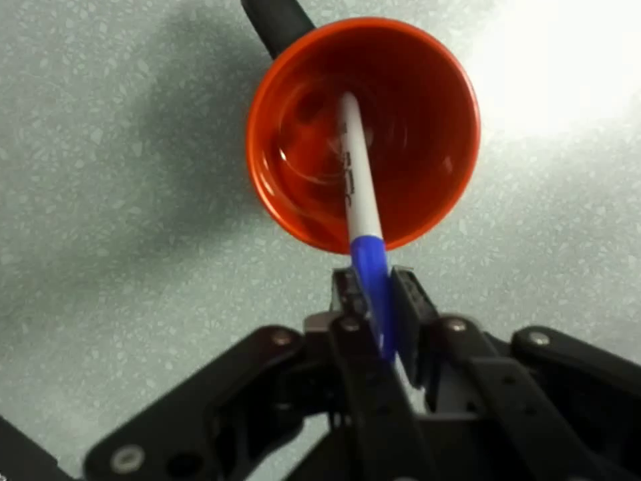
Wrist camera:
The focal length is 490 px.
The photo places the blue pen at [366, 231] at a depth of 0.18 m.
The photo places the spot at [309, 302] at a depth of 0.30 m.
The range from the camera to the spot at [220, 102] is 0.26 m.
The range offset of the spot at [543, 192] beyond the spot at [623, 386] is 0.18 m.
